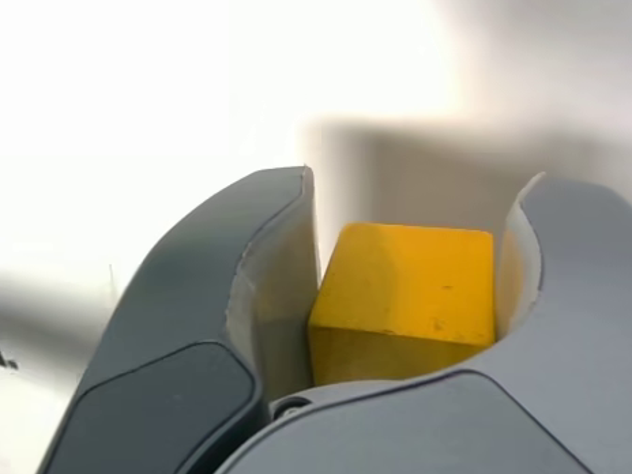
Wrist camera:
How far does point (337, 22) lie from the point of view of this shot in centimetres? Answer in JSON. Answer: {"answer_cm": 16.2}
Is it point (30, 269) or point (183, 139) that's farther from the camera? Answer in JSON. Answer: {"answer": "point (30, 269)"}
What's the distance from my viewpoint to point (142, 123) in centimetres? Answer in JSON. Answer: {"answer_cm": 20.2}
